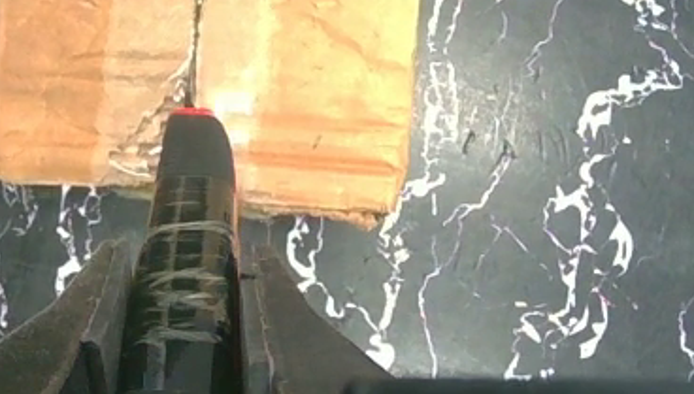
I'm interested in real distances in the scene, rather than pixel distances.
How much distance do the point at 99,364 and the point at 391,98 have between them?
0.164 metres

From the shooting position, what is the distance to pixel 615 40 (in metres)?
0.479

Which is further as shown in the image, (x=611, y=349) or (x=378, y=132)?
(x=611, y=349)

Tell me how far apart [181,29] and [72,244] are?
24.9 centimetres

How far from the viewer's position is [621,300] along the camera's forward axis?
484 millimetres

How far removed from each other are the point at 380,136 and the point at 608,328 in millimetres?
286

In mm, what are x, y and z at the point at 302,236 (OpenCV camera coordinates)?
(-26, 22, 468)

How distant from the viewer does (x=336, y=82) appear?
9.79 inches

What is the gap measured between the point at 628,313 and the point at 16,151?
1.184 ft

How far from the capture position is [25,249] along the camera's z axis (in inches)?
17.89

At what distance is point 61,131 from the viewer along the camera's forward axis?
24.7cm

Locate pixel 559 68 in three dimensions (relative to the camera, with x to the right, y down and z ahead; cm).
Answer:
(11.7, -7.2, 47.7)

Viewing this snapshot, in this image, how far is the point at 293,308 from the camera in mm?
110

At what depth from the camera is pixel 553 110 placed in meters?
0.478

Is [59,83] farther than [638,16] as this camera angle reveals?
No

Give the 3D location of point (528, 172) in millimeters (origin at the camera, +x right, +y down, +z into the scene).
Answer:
(100, -14, 478)

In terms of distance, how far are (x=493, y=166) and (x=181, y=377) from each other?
14.90 inches

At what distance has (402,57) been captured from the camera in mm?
250

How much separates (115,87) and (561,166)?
0.301 meters

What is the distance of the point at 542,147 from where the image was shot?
47.8 centimetres

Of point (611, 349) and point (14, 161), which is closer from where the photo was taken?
point (14, 161)
